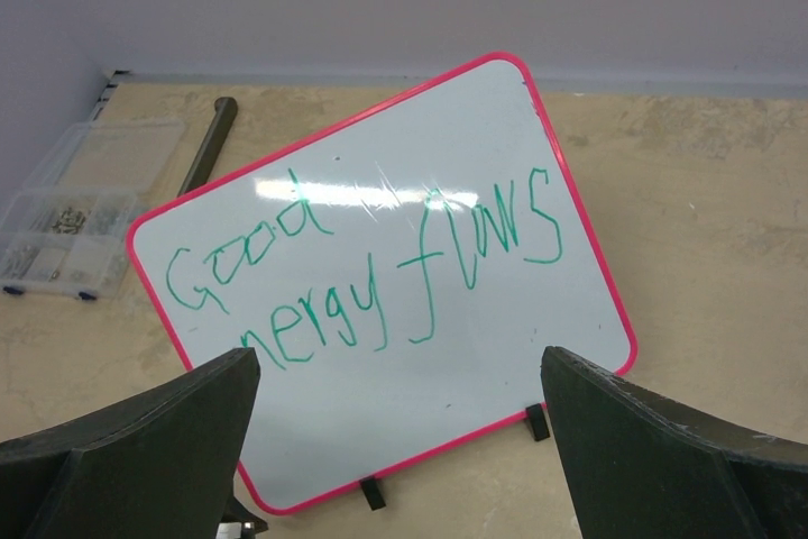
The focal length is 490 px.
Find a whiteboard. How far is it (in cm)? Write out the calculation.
Pixel: (385, 257)
Endpoints: (316, 135), (457, 442)
Apparent size = √((457 − 316)² + (442 − 135)²) = 338 px
Actual size ≈ 27.5 cm
Depth = focal length × actual size ÷ apparent size = 490 × 27.5 ÷ 338 = 39.9 cm
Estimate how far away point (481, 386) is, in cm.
40.3
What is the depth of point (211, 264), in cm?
39.3
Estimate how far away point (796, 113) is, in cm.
49.6
